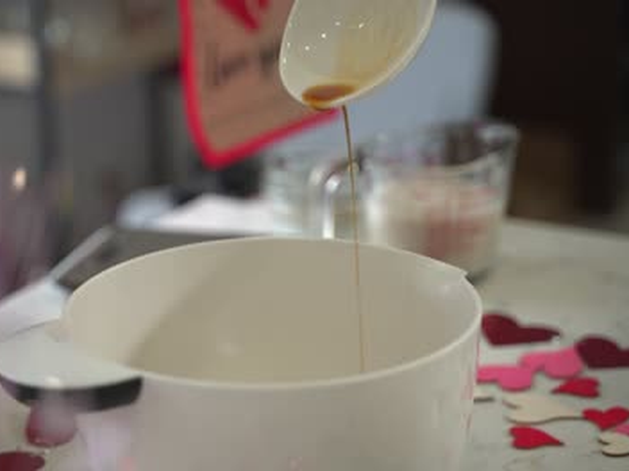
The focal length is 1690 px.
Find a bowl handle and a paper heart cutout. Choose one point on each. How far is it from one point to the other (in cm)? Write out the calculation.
Bowl handle: at (61, 371), depth ≈ 83.4 cm
Paper heart cutout: at (511, 330), depth ≈ 115.0 cm
Gap across the image ≈ 27.4 cm
Depth gap = 115.0 − 83.4 = 31.6 cm
Straight-line distance = √(gap across the image² + depth gap²) = √(27.4² + 31.6²) = 41.8 cm
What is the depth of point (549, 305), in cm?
120.1
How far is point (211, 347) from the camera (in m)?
1.018
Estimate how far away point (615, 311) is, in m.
1.185
